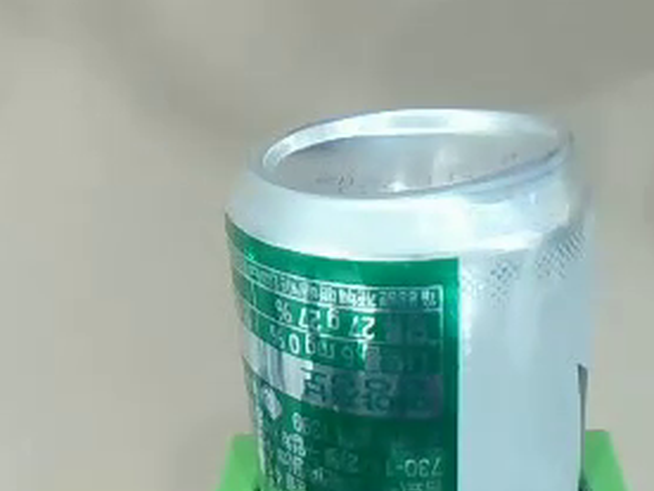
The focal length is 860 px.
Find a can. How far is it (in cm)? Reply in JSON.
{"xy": [408, 245], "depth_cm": 9.6}
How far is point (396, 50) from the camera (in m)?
0.33
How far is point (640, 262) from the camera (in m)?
0.36
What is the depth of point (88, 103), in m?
0.32
